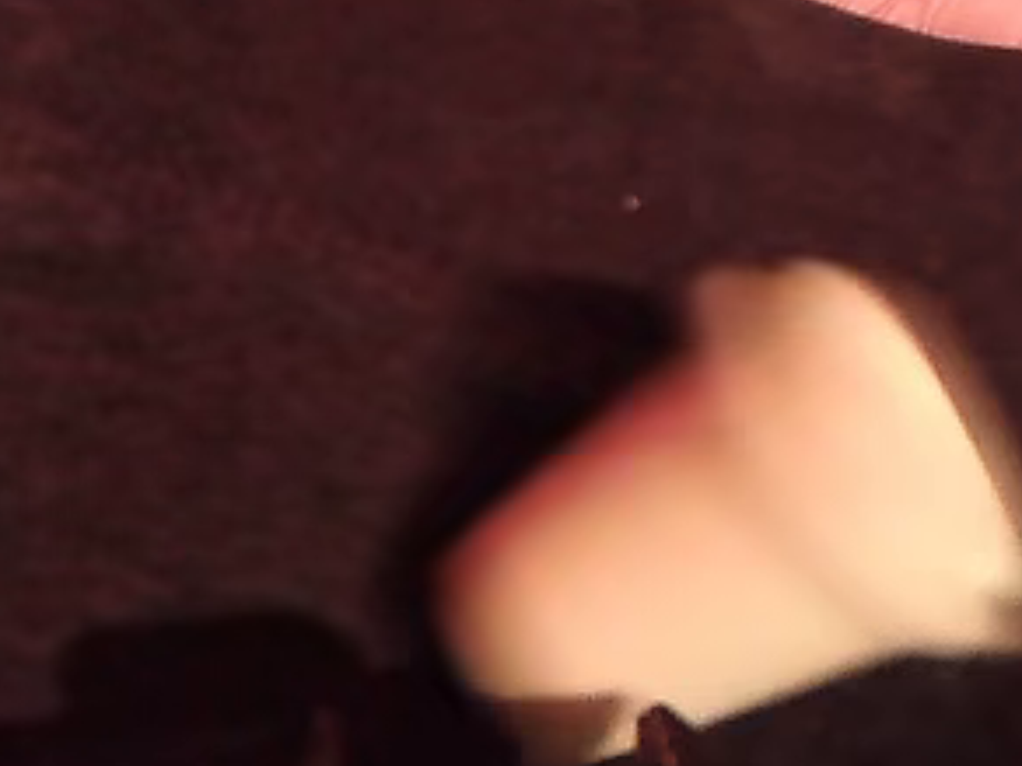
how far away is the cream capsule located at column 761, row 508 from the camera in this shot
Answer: 15.2 cm.
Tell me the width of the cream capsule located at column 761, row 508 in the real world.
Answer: 3.9 cm.
